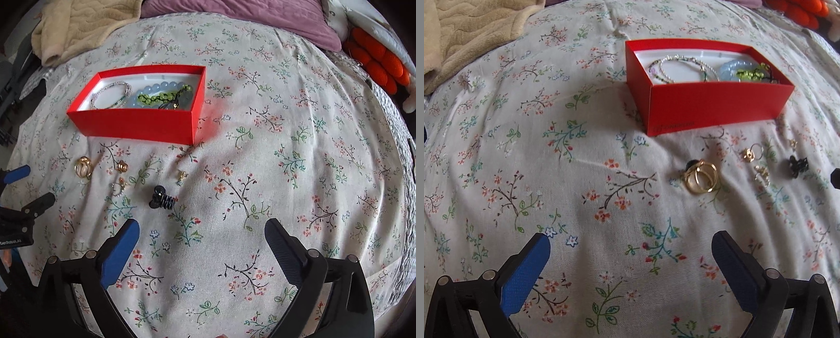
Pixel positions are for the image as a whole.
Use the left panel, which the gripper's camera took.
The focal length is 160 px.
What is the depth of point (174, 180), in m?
0.173
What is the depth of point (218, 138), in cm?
18.6
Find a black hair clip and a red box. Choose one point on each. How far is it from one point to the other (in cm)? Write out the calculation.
Black hair clip: pixel (163, 198), depth ≈ 15.7 cm
Red box: pixel (135, 124), depth ≈ 16.4 cm
Difference in the image plane ≈ 8.9 cm
Depth difference = 16.4 − 15.7 = 0.7 cm
Straight-line distance = √(difference in the image plane² + depth difference²) = √(8.9² + 0.7²) = 8.9 cm
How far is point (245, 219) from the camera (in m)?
0.155
